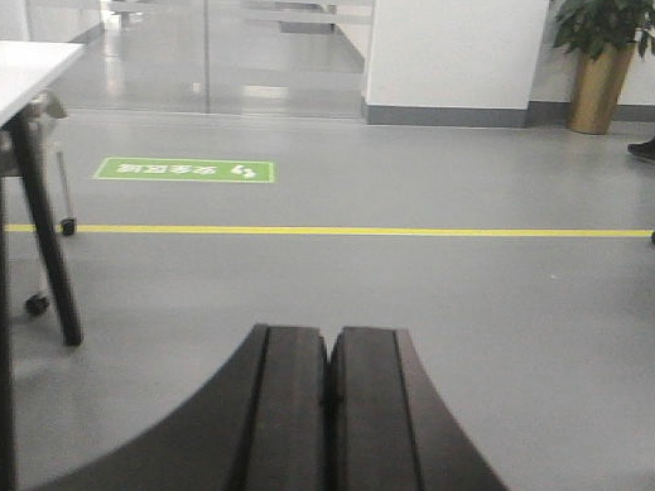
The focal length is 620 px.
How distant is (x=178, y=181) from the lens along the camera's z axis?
2596 millimetres

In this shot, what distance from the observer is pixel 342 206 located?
248.6 centimetres

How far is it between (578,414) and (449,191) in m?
1.41

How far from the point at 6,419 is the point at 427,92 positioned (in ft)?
9.82

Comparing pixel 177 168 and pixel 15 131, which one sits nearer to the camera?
pixel 15 131

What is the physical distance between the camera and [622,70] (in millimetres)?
3578

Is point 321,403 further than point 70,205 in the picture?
No

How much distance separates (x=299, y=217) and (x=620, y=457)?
4.445ft

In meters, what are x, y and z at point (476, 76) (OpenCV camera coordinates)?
(0.853, -0.969, 3.570)

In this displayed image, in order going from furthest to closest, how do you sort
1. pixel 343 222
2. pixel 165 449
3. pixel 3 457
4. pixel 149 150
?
pixel 149 150
pixel 343 222
pixel 3 457
pixel 165 449

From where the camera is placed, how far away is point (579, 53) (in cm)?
369.1

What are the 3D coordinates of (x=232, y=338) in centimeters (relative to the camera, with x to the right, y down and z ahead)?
(-24.7, 24.5, 163.2)

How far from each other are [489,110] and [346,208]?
162.7 cm

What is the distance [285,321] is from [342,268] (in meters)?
0.36

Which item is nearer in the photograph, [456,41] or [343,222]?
[343,222]

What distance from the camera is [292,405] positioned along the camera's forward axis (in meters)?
0.10

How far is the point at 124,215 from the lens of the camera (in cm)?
226.0

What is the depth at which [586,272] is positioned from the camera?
2.13m

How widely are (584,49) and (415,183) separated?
1.55 m

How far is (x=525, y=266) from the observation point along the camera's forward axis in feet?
6.98

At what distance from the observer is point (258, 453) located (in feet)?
0.28

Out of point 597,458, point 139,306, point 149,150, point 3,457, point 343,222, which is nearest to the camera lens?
point 3,457

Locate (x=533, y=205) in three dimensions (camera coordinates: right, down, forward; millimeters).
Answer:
(872, -172, 2656)
